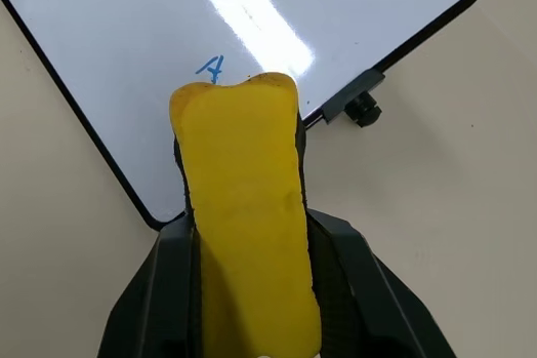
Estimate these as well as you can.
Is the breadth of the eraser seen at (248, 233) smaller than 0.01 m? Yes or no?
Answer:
no
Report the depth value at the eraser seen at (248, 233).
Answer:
0.083 m
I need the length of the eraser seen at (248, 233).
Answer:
0.059 m
